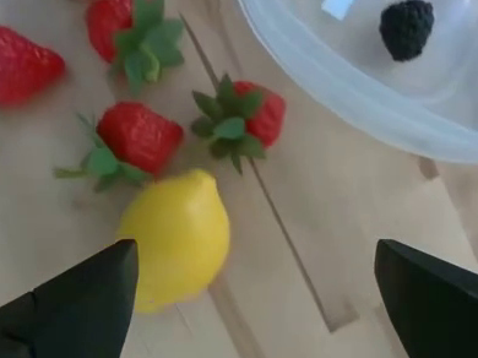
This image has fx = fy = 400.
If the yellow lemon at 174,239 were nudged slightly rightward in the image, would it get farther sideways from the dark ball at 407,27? No.
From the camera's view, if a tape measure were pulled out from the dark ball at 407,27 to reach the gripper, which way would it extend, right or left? Left.
